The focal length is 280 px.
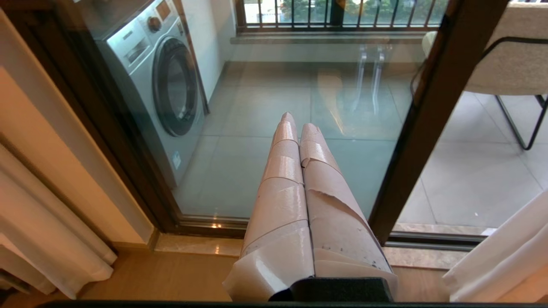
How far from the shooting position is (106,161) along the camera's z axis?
0.97 metres

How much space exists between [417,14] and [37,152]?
1101 millimetres

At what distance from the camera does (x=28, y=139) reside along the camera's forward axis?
0.80m

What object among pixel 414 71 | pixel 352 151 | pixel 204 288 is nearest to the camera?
pixel 414 71

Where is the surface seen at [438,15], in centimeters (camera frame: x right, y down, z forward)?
(33.1, -29.4, 54.8)

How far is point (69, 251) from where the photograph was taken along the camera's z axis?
1048 mm

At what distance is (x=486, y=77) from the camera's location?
1.42 meters

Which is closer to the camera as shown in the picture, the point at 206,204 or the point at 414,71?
the point at 414,71

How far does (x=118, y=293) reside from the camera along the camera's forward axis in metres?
1.19

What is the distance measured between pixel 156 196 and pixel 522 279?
4.061 feet

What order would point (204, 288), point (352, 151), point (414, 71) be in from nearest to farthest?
point (414, 71)
point (352, 151)
point (204, 288)

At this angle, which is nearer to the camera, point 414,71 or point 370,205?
point 414,71

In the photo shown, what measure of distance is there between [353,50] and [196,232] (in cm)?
107.5

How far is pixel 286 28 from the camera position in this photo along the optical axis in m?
0.62

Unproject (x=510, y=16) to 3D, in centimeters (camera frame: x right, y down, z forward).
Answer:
(101.0, -62.2, 115.8)

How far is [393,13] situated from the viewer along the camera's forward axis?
1.843ft

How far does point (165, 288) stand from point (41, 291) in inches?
20.21

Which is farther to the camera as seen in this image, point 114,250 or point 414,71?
point 114,250

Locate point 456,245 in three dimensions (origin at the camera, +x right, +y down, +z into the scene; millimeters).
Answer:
(841, 388, 1260)

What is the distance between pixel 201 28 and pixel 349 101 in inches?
16.46

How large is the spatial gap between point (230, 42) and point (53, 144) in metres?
0.61

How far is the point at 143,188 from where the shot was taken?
1091 millimetres

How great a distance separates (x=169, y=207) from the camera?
1.23 meters
